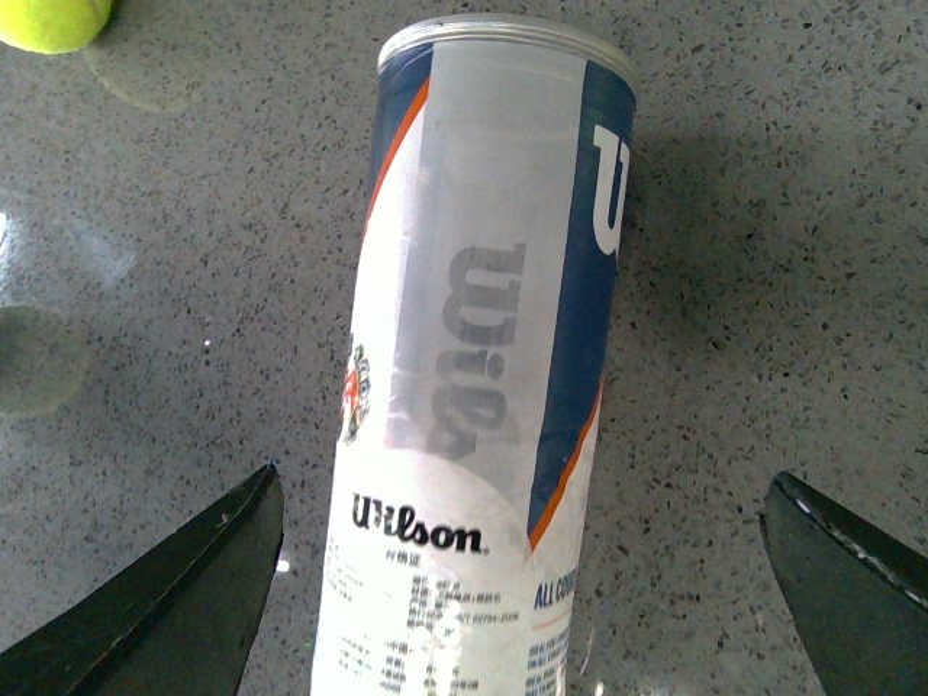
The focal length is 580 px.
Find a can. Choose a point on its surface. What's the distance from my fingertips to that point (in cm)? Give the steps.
Where the fingertips would meet: pixel (509, 484), depth ~ 10.0 cm
Can: pixel (487, 261), depth ~ 12.2 cm
Ahead = object depth - fingertip depth = 12.2 - 10.0 = 2.2 cm
Right of the fingertips ~ -0.3 cm
Down from the fingertips ~ -4.2 cm
Distance = sqrt(ahead**2 + right**2 + down**2) = sqrt(2.2**2 + (-0.3)**2 + (-4.2)**2) = 4.8 cm
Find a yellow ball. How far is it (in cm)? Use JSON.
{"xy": [34, 25], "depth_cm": 25.3}
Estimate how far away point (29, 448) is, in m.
0.29
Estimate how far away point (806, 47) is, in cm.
16.7
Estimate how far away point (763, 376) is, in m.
0.17
